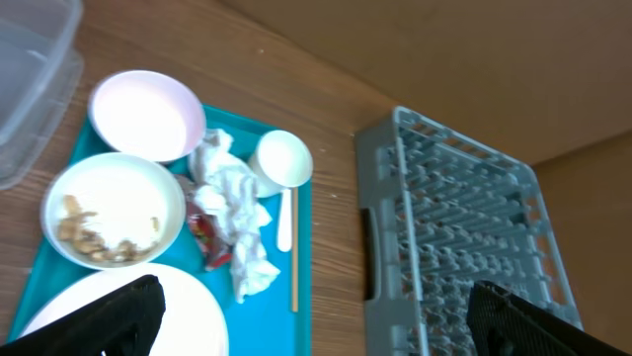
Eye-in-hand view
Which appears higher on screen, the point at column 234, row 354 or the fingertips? the fingertips
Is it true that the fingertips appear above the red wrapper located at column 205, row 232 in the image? no
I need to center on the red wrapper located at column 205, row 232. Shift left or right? left
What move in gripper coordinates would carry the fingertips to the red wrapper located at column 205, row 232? left 133 mm / down 155 mm / forward 245 mm
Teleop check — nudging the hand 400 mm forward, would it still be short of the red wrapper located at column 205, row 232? no
